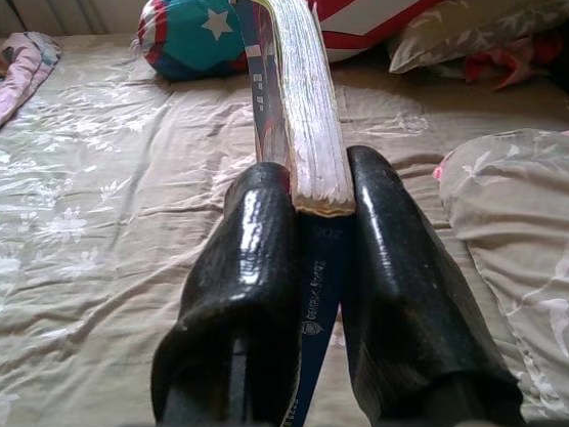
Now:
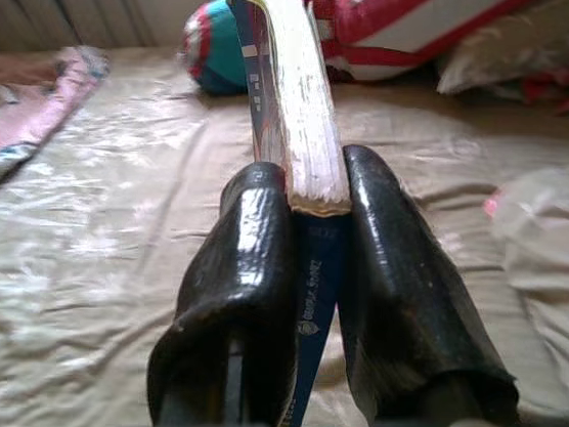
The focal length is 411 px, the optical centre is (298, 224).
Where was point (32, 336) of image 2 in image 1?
[9, 312]
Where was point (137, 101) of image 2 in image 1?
[94, 88]
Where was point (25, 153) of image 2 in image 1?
out of view
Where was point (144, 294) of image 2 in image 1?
[119, 268]
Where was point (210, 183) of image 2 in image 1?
[175, 163]
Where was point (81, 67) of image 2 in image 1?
[32, 53]
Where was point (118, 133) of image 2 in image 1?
[76, 119]
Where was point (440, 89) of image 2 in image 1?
[391, 69]
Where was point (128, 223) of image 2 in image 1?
[96, 204]
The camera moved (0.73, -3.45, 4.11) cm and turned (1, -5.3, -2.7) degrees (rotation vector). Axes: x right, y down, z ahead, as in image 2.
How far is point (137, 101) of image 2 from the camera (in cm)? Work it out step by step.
Same point in image 1: (94, 88)
Lens distortion: small
With the camera's turn undone = (94, 88) rotated by (-1, 5.3, 2.7) degrees = (146, 93)
Disparity in x = 146 − 137 = 9 px, too small to triangulate
Depth by eye ≈ 104.8 cm
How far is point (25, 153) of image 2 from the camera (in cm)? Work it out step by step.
Same point in image 1: out of view, so can't triangulate
Depth by eye ≈ 84.1 cm
